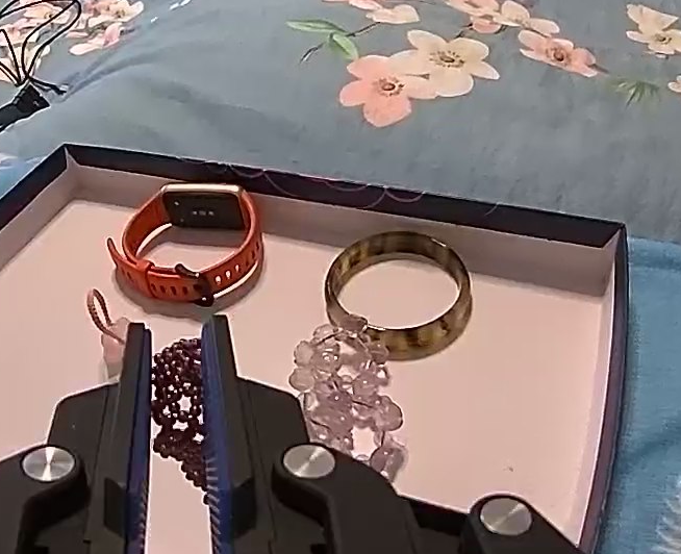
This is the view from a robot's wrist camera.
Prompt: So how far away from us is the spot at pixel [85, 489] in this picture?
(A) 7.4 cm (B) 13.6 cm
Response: A

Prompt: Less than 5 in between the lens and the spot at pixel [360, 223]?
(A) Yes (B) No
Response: B

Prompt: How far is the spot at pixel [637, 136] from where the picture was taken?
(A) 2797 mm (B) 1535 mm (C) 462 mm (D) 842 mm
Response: C

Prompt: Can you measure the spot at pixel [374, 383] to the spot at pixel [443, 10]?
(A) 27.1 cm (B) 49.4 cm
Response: B

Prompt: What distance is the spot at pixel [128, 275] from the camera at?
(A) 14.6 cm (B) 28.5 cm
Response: B

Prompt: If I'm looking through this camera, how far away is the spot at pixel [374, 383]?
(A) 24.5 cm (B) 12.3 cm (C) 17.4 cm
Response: A

